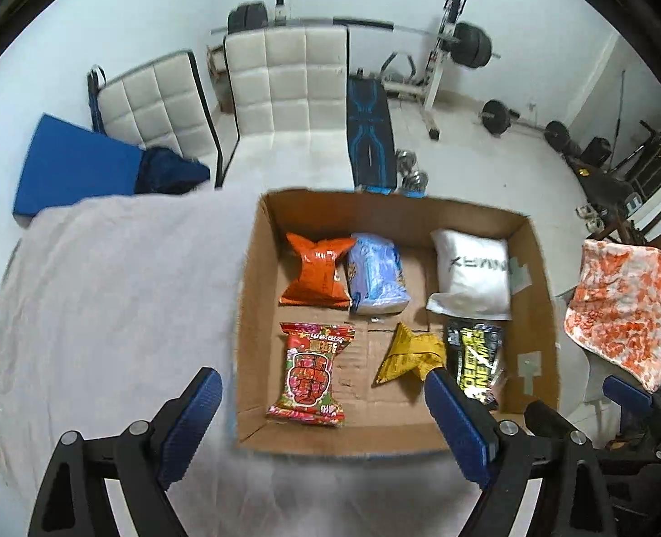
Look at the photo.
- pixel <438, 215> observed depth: 313 millimeters
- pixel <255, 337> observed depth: 269 millimeters
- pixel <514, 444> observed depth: 60 millimeters
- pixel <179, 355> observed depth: 316 millimeters
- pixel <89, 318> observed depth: 324 millimeters
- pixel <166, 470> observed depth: 56 millimeters
